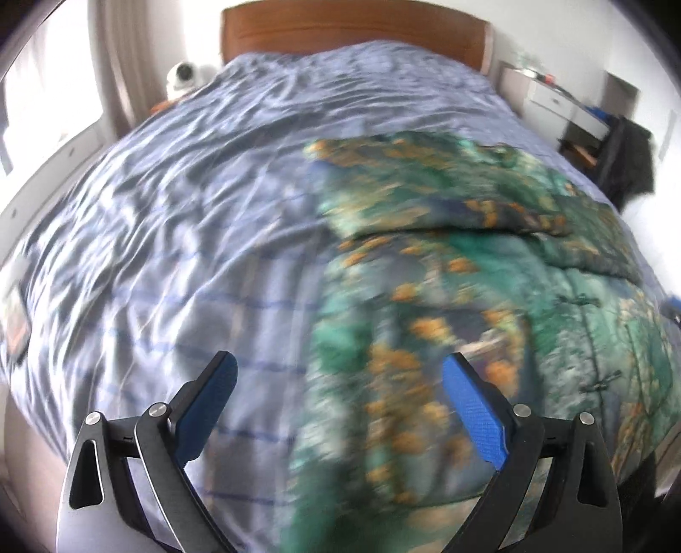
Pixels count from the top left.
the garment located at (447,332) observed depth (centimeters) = 18.2
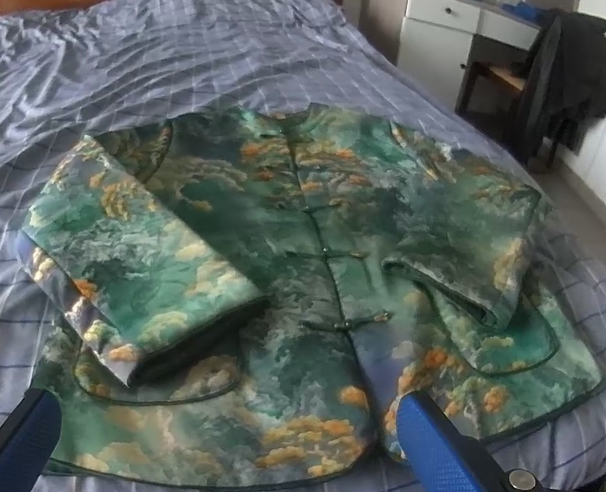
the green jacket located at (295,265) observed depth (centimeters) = 40.9
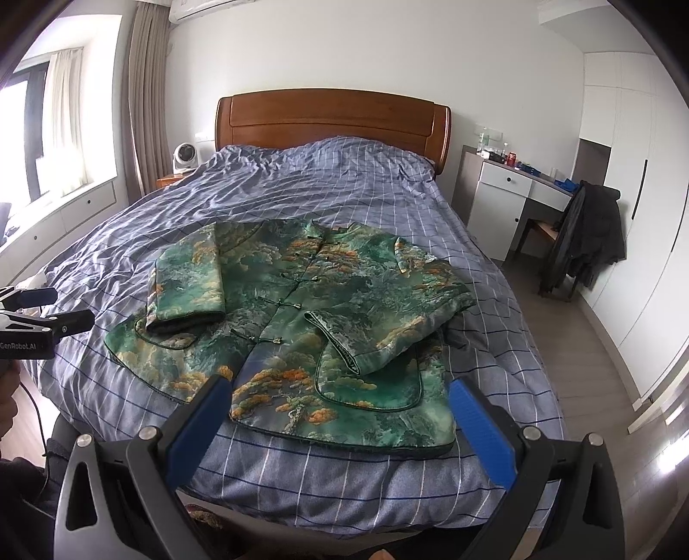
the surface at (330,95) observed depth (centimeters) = 172.1
